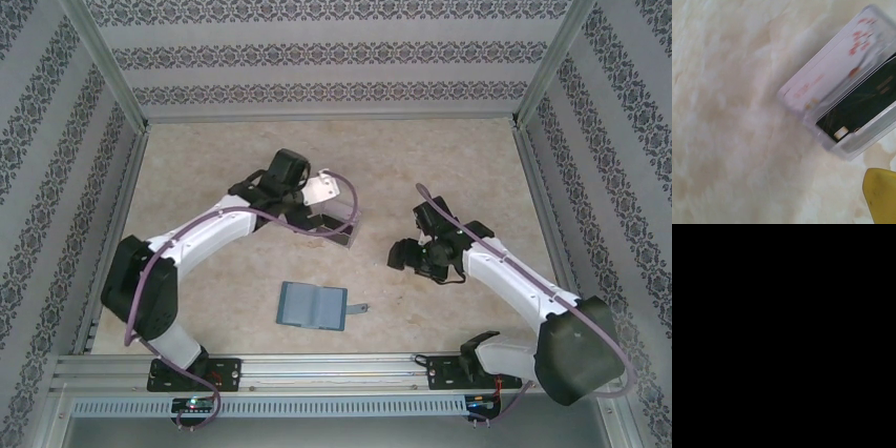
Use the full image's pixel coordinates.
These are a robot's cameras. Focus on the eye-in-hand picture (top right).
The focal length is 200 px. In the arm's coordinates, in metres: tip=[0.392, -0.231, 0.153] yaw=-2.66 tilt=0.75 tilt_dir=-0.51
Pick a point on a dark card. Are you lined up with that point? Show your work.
Dark card: at (867, 100)
Where the gripper would land if it went straight down: (822, 154)
Error right in the image ≈ 0.046 m
Error up in the image ≈ 0.048 m
Image right, in the arm's axes = (cos(yaw), sin(yaw)) = (cos(-2.66), sin(-2.66)) = (-0.886, -0.463)
Image up, in the arm's axes = (-sin(yaw), cos(yaw)) = (0.463, -0.886)
Move = error right × image right + error up × image up = 0.046 × (-0.886, -0.463) + 0.048 × (0.463, -0.886) = (-0.019, -0.064) m
Goal = tip + move = (0.392, -0.231) + (-0.019, -0.064) = (0.373, -0.295) m
Length of the move = √((-0.019)² + (-0.064)²) = 0.067 m
Lined up (within 0.02 m)? 0.067 ≥ 0.02, so no
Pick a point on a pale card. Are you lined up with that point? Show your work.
Pale card: at (827, 67)
Where the gripper would land if it went straight down: (822, 154)
Error right in the image ≈ 0.018 m
Error up in the image ≈ 0.074 m
Image right, in the arm's axes = (cos(yaw), sin(yaw)) = (cos(-2.66), sin(-2.66)) = (-0.886, -0.463)
Image up, in the arm's axes = (-sin(yaw), cos(yaw)) = (0.463, -0.886)
Move = error right × image right + error up × image up = 0.018 × (-0.886, -0.463) + 0.074 × (0.463, -0.886) = (0.018, -0.074) m
Goal = tip + move = (0.392, -0.231) + (0.018, -0.074) = (0.410, -0.305) m
Length of the move = √(0.018² + (-0.074)²) = 0.076 m
Lined up (within 0.02 m)? 0.076 ≥ 0.02, so no
